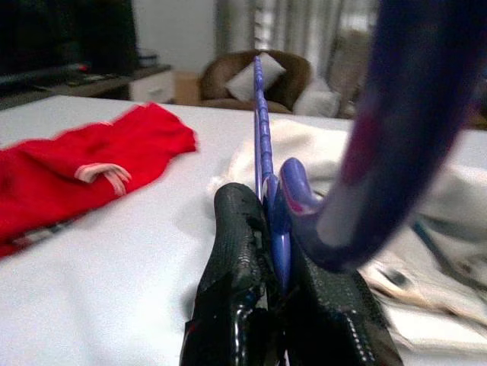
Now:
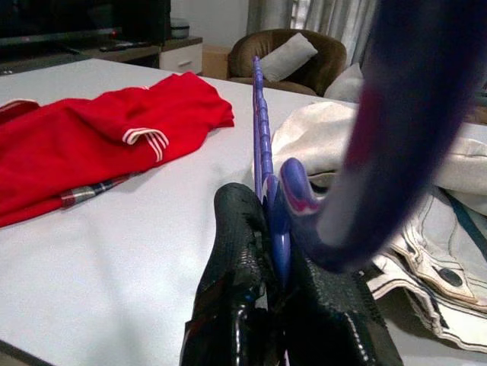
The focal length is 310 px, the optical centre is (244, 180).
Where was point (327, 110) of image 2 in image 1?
[284, 128]
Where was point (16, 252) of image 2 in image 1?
out of view
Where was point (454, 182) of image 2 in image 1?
hidden
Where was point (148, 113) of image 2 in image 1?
[108, 147]
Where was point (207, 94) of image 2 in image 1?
[169, 123]
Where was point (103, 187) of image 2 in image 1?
[59, 226]
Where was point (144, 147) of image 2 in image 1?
[103, 182]
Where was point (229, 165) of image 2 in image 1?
[191, 190]
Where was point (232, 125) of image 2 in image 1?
[195, 151]
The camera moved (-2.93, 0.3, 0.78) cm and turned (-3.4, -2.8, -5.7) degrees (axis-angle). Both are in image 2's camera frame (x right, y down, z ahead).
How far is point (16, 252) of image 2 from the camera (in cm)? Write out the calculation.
In image 1: out of view, so can't triangulate
Depth ≈ 23.9 cm
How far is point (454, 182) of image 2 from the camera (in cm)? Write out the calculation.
In image 1: hidden, so can't triangulate
Depth ≈ 28.3 cm
